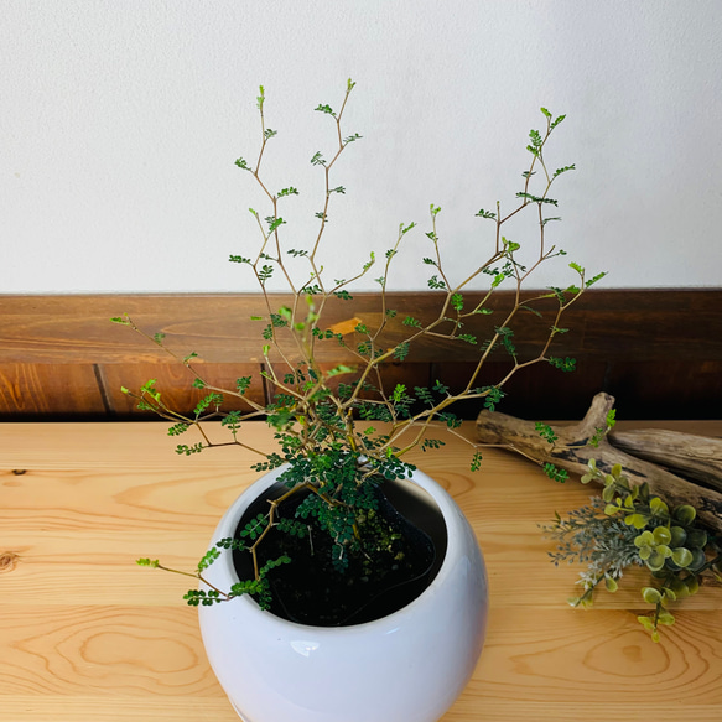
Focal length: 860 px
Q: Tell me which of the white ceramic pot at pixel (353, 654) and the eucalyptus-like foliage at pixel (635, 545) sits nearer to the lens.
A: The white ceramic pot
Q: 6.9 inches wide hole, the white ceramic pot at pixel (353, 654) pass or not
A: Yes
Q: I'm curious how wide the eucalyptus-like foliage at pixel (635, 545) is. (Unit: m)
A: About 0.107 meters
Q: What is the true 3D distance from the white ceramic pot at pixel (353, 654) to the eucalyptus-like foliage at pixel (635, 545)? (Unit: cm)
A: About 20.6 centimeters
